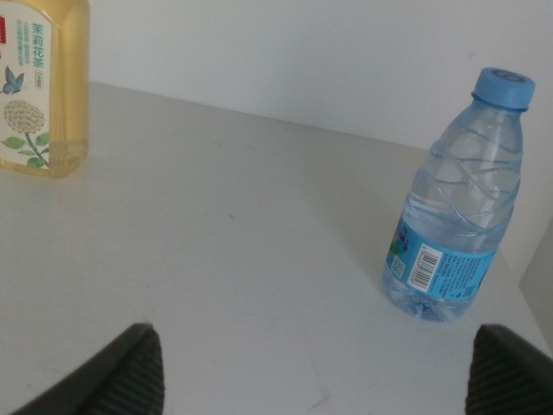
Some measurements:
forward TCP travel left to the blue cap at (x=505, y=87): 8.7 inches
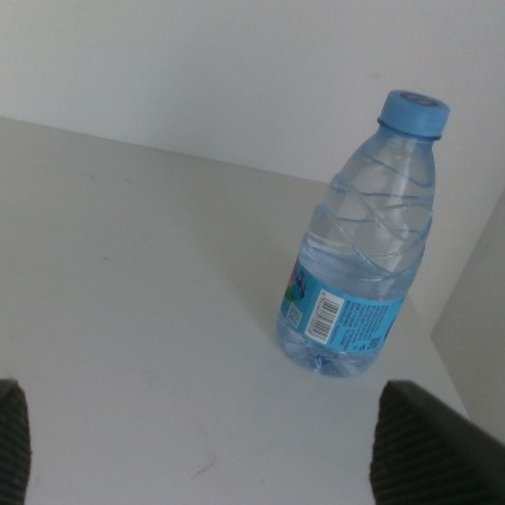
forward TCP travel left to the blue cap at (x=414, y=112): 8.7 inches
